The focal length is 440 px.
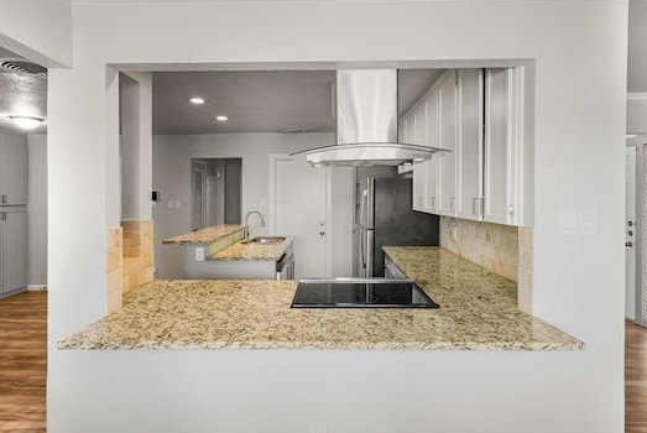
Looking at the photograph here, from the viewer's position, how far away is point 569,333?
1.89m

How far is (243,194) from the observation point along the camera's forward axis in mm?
6181

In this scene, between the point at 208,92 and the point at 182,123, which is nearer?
the point at 208,92

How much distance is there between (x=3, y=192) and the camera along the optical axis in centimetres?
578

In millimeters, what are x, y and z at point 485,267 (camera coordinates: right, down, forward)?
(1170, 368, 3174)

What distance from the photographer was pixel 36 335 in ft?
14.5

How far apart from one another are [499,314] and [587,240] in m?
0.49

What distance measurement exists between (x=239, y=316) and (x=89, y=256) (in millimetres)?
709

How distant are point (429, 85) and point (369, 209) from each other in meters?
1.75

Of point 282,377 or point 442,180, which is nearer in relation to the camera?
point 282,377

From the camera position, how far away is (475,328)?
1.82m

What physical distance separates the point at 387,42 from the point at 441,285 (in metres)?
1.46

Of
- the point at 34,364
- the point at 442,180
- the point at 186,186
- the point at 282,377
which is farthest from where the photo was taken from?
the point at 186,186

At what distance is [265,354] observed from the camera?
1.78 metres

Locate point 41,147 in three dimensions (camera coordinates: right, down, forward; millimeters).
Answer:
(-3959, -969, 6168)

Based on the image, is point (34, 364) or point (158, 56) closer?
point (158, 56)

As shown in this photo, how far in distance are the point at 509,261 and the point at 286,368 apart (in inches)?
67.1

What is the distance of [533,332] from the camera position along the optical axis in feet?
5.80

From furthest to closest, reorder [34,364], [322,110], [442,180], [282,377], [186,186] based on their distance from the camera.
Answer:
[186,186], [322,110], [34,364], [442,180], [282,377]

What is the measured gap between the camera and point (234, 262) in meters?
3.79

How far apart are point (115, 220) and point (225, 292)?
74 centimetres

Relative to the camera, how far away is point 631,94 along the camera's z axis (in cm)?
409

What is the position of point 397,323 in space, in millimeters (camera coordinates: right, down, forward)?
(319, 457, 1895)
